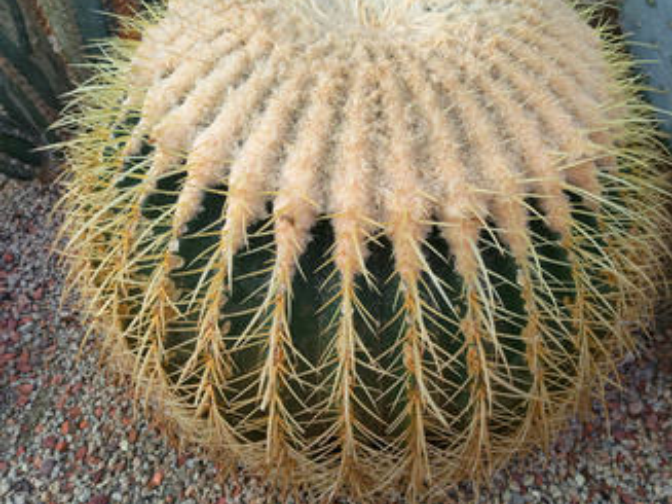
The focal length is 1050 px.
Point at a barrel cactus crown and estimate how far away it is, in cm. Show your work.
Pixel: (364, 208)
Edges: (68, 155), (660, 258)
Size in pixels = √((660 − 68)² + (258 − 155)²) = 601 px
True size ≈ 53.0 cm
Depth = focal length × true size / size in pixels = 1050 × 53.0 / 601 = 92.6 cm
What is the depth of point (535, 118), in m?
0.917
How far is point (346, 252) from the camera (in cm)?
84.7
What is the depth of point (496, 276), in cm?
89.2
